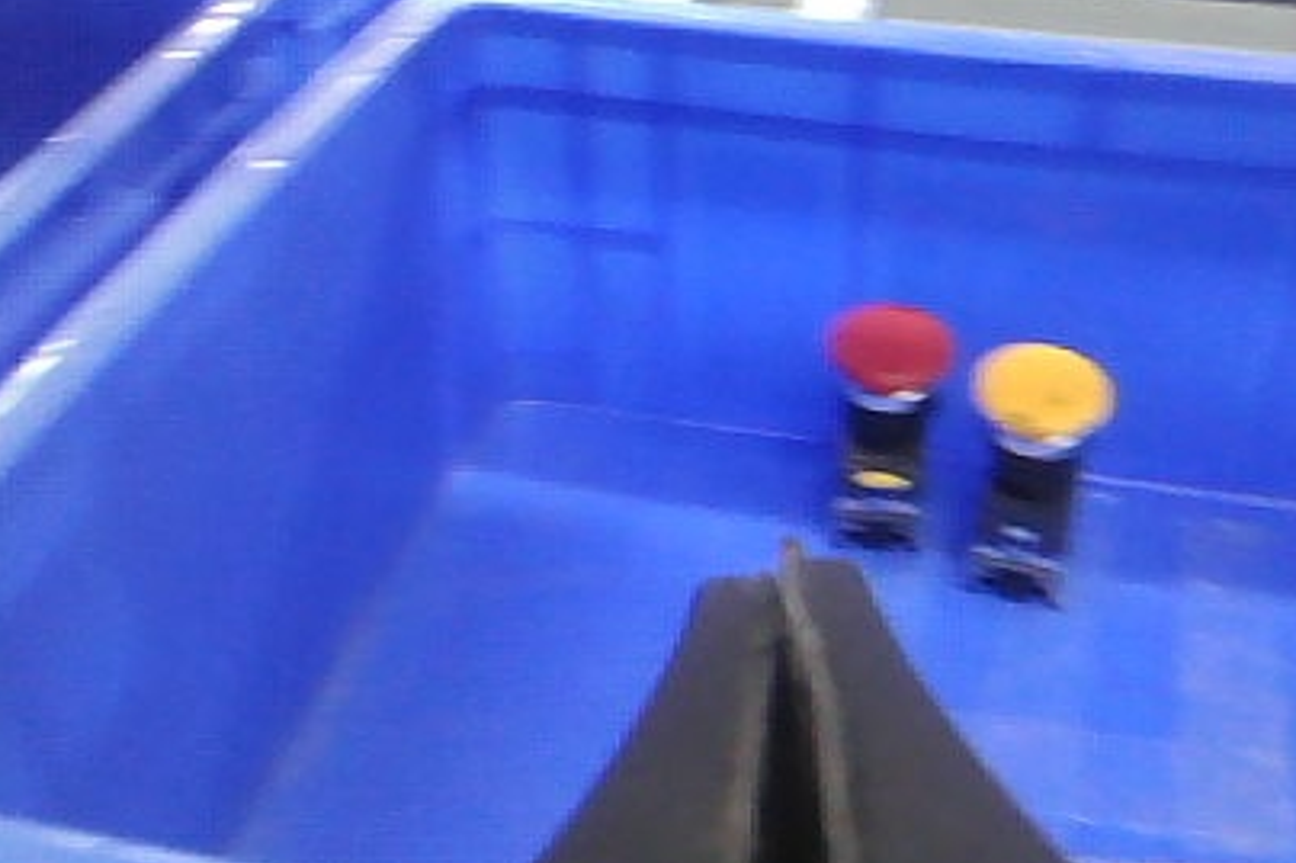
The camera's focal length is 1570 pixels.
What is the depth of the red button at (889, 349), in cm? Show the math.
Physical size ≈ 3.7 cm
Edges: (826, 349), (954, 349)
Apparent size = 954 - 826 = 128 px
Depth = focal length * physical size / apparent size = 1570 * 3.7 / 128 = 45.4 cm
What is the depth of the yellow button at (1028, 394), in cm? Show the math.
Physical size ≈ 3.9 cm
Edges: (973, 394), (1114, 394)
Apparent size = 1114 - 973 = 141 px
Depth = focal length * physical size / apparent size = 1570 * 3.9 / 141 = 43.4 cm
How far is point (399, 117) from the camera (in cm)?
44.6
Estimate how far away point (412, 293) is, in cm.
47.0
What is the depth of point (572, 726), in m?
0.432
